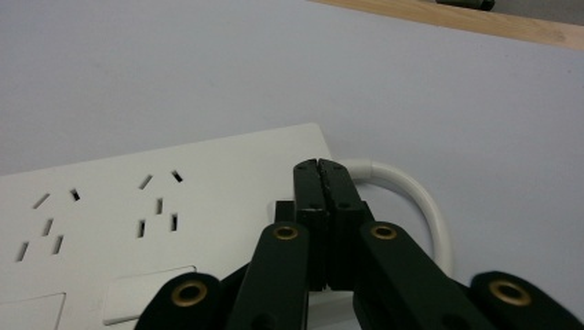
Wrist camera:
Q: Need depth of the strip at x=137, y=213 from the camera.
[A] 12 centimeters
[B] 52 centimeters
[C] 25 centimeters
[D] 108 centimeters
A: A
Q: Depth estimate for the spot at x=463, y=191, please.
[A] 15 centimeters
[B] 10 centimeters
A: A
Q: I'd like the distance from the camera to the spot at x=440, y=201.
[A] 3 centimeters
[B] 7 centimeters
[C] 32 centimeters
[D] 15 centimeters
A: D
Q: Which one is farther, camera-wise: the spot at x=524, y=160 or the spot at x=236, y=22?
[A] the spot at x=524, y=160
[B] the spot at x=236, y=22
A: B
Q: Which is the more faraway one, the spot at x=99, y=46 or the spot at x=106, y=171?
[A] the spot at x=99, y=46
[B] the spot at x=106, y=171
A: A
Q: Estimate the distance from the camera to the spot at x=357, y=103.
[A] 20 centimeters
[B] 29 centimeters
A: A
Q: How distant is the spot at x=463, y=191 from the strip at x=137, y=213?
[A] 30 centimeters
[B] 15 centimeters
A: B
